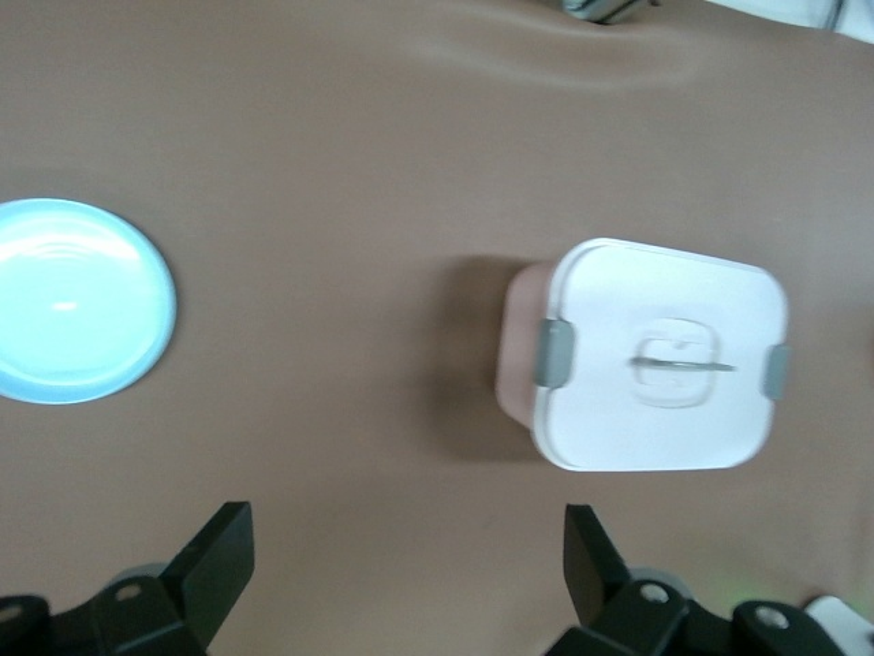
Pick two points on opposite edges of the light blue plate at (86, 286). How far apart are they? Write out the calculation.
Physical span ≈ 17.9 cm
Edge pixels: (88, 205), (88, 399)
Span in pixels = 399 − 205 = 194 px
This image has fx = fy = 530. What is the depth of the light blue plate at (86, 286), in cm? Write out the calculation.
Distance from the camera = focal length × physical span ÷ span in pixels = 530 × 17.9 ÷ 194 = 48.9 cm
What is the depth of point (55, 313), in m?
0.49
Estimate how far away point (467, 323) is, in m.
0.64
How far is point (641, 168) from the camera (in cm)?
71.1
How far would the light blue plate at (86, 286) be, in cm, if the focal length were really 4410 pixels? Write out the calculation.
Distance from the camera = focal length × physical span ÷ span in pixels = 4410 × 17.9 ÷ 194 = 406.9 cm
